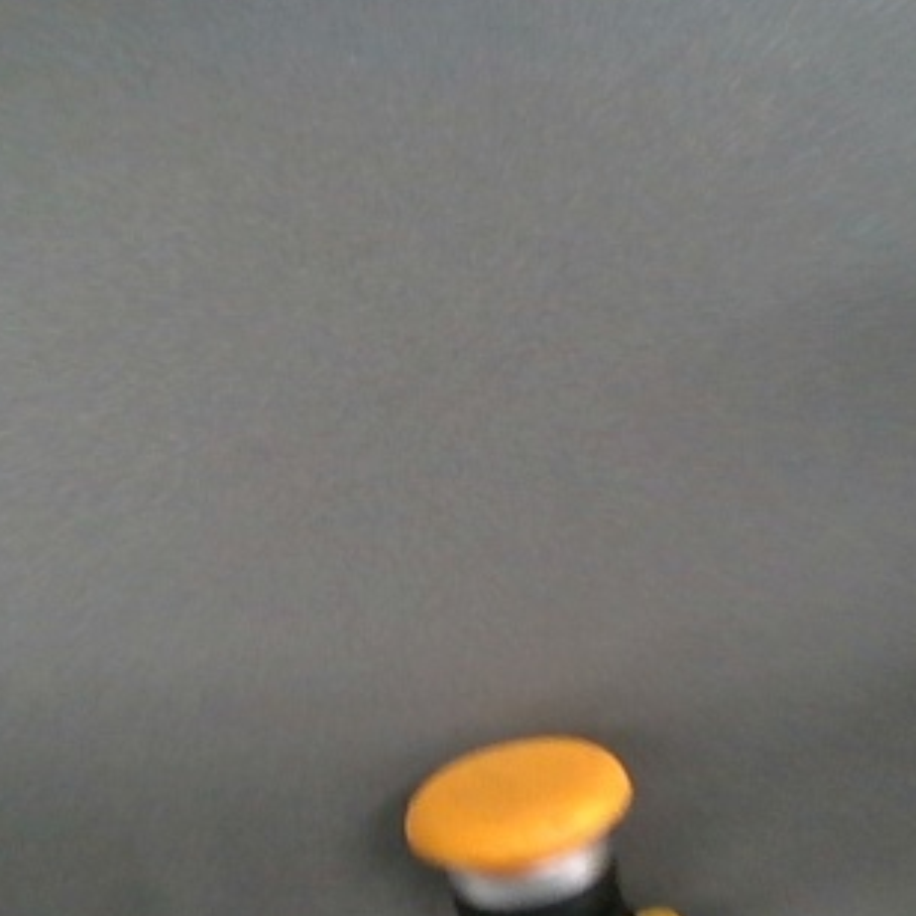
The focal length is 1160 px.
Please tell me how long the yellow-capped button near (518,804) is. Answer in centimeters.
Approx. 3.8 cm
